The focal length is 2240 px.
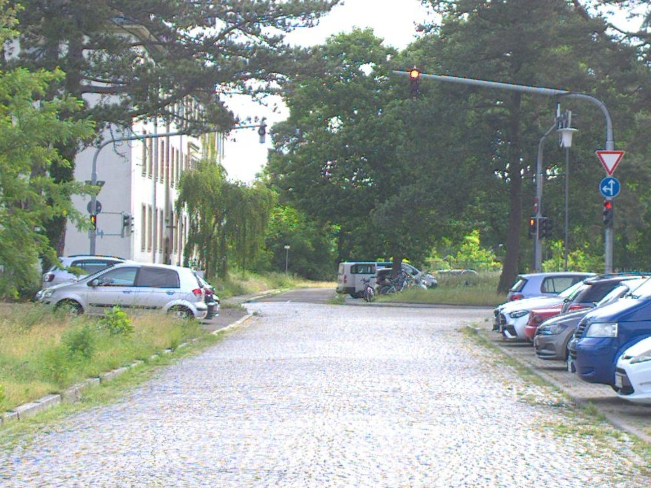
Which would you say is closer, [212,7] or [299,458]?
[299,458]

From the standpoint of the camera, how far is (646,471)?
18739 mm

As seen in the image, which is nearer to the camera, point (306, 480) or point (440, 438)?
point (306, 480)

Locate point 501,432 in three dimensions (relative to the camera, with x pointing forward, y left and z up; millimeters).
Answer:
(21989, -1731, -1846)

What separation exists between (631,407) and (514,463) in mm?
9383

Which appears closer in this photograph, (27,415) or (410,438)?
(410,438)

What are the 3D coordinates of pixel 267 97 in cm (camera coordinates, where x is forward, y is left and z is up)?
(6771, 175, 438)

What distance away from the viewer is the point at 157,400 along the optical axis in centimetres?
2693

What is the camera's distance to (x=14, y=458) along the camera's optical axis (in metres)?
18.6

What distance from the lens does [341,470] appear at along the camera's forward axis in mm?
16981

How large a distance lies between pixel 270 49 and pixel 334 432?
5327cm

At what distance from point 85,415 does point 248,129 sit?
44260 mm

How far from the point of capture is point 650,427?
2363 centimetres

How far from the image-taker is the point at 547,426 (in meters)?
23.3

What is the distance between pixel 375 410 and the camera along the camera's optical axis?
80.0 feet

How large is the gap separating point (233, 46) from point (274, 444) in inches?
2049

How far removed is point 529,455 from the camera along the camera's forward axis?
18.9 meters

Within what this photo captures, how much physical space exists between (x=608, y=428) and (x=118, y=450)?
6619 mm

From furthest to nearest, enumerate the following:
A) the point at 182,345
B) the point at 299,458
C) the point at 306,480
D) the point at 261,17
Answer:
the point at 261,17 > the point at 182,345 > the point at 299,458 > the point at 306,480

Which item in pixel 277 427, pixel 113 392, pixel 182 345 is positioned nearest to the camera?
pixel 277 427

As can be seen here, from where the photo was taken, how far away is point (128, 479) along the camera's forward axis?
53.3 ft

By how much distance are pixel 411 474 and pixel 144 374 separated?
51.2ft

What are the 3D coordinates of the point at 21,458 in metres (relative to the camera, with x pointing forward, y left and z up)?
(18.55, 2.52, -1.77)
